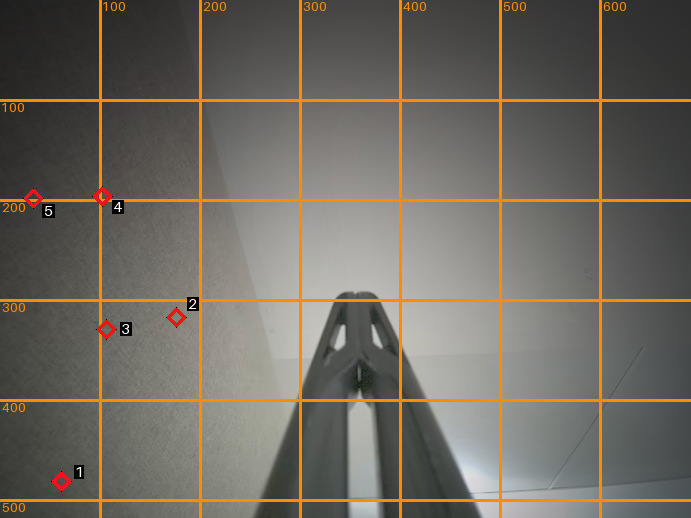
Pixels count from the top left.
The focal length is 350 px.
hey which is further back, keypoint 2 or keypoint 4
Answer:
keypoint 2
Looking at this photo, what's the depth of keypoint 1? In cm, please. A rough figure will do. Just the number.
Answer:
17
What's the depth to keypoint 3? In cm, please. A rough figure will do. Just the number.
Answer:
20
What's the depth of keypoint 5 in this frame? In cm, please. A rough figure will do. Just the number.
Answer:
16
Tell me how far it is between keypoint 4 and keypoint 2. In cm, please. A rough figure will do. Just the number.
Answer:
11
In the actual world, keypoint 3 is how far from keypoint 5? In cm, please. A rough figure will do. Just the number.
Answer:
8
